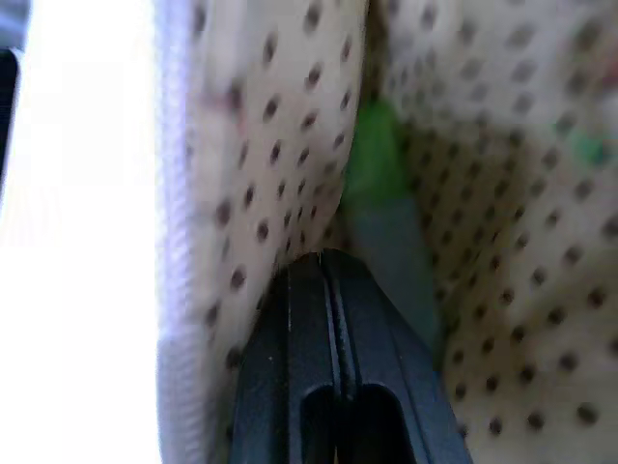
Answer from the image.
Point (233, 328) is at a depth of 0.064 metres.
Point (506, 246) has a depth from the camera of 0.090 metres.
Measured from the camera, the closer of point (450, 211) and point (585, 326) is point (585, 326).
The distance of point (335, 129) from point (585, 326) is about 0.062 metres.
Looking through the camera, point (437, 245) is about 0.120 metres away.
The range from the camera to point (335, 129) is 0.086 metres.
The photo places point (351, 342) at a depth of 0.062 metres.
